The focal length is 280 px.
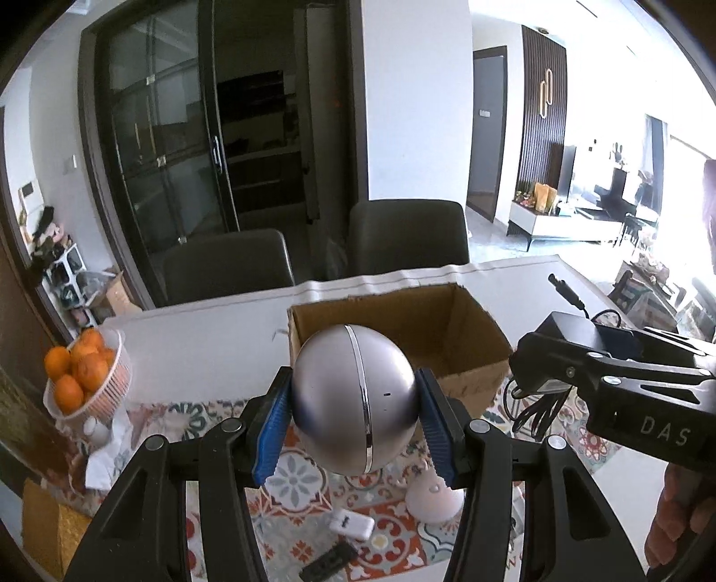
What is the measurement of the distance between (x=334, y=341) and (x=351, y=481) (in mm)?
287

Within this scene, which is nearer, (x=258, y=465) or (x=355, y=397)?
(x=258, y=465)

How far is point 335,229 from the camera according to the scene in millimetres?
1667

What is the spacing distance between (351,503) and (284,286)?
514 mm

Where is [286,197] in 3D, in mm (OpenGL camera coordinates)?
(-822, 1284, -3068)

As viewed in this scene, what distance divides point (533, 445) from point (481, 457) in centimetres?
2.2

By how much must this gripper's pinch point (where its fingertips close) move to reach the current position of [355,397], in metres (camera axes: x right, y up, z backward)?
(0.000, 0.003, 0.039)

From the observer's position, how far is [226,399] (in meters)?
0.399

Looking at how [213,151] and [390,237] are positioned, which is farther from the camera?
[213,151]

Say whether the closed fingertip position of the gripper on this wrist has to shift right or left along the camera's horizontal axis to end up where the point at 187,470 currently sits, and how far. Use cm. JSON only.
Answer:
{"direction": "left", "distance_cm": 5.0}

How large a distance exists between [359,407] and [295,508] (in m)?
0.291

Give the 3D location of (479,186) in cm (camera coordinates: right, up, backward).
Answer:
(172.9, 163.2, -329.8)

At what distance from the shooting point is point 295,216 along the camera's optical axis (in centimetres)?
294.9

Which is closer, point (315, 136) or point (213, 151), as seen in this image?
point (213, 151)

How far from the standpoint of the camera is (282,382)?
0.106 meters

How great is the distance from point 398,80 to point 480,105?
2.677m

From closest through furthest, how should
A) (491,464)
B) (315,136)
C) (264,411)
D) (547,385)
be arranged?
(491,464)
(264,411)
(547,385)
(315,136)

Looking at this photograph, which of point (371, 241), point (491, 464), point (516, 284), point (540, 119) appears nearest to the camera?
point (491, 464)

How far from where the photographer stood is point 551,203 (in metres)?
1.995

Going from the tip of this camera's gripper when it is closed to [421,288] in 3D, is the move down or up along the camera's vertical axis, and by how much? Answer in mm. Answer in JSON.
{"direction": "up", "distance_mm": 56}

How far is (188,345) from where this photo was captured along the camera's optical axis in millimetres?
494

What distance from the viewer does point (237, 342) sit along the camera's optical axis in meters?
0.500

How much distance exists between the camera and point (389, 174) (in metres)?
1.296

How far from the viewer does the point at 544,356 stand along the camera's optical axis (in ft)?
0.346

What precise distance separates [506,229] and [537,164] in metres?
0.821

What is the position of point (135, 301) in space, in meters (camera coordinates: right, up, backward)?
(-1.474, 0.017, -1.421)

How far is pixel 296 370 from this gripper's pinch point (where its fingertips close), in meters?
0.035
